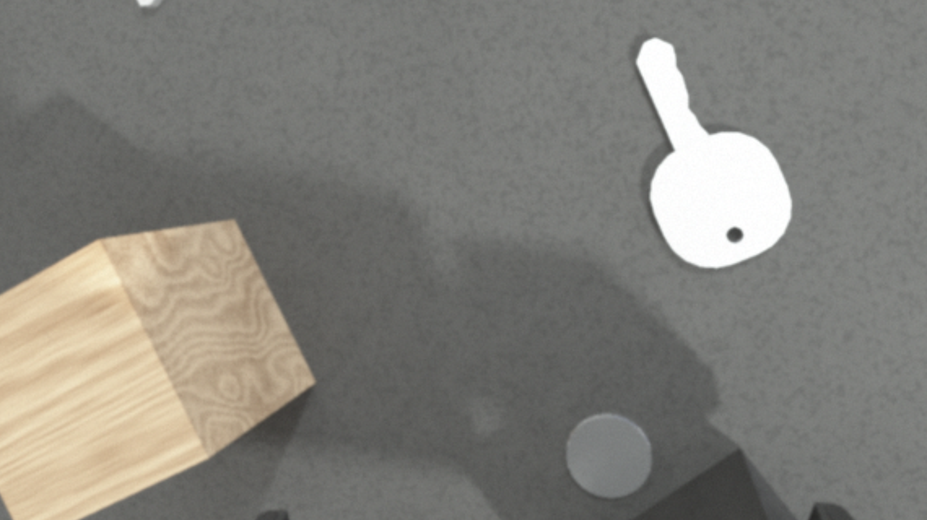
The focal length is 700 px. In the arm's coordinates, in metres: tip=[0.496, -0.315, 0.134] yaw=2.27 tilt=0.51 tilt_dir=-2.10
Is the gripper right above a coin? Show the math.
Coin: pixel (609, 455)
Spot straight below the gripper: (567, 443)
Gap right in the picture: about 0.009 m
Gap up in the picture: about -0.001 m
Picture right, in the arm's axes = (cos(yaw), sin(yaw)) = (cos(2.27), sin(2.27)) = (-0.644, 0.765)
Picture up, in the arm's axes = (-sin(yaw), cos(yaw)) = (-0.765, -0.644)
Move = gap right * picture right + gap up * picture up = 0.009 * (-0.644, 0.765) + (-0.001) * (-0.765, -0.644) = (-0.005, 0.008) m
Target = tip + move = (0.496, -0.315) + (-0.005, 0.008) = (0.491, -0.307) m
Distance to move = sqrt((-0.005)^2 + 0.008^2) = 0.009 m
Lined up (within 0.02 m)? 0.009 < 0.02, so yes
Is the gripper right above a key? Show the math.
Key: pixel (709, 177)
Spot straight below the gripper: (567, 443)
Gap right in the picture: about 0.031 m
Gap up in the picture: about 0.063 m
Picture right, in the arm's axes = (cos(yaw), sin(yaw)) = (cos(2.27), sin(2.27)) = (-0.644, 0.765)
Picture up, in the arm's axes = (-sin(yaw), cos(yaw)) = (-0.765, -0.644)
Move = gap right * picture right + gap up * picture up = 0.031 * (-0.644, 0.765) + 0.063 * (-0.765, -0.644) = (-0.068, -0.017) m
Target = tip + move = (0.496, -0.315) + (-0.068, -0.017) = (0.428, -0.332) m
Distance to move = sqrt((-0.068)^2 + (-0.017)^2) = 0.070 m
Lined up (within 0.02 m)? 0.070 >= 0.02, so no
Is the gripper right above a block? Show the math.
Block: pixel (119, 369)
Spot straight below the gripper: (567, 443)
Gap right in the picture: about -0.081 m
Gap up in the picture: about 0.028 m
Picture right, in the arm's axes = (cos(yaw), sin(yaw)) = (cos(2.27), sin(2.27)) = (-0.644, 0.765)
Picture up, in the arm's axes = (-sin(yaw), cos(yaw)) = (-0.765, -0.644)
Move = gap right * picture right + gap up * picture up = -0.081 * (-0.644, 0.765) + 0.028 * (-0.765, -0.644) = (0.031, -0.080) m
Target = tip + move = (0.496, -0.315) + (0.031, -0.080) = (0.527, -0.395) m
Distance to move = sqrt(0.031^2 + (-0.080)^2) = 0.086 m
Lined up (within 0.02 m)? 0.086 >= 0.02, so no
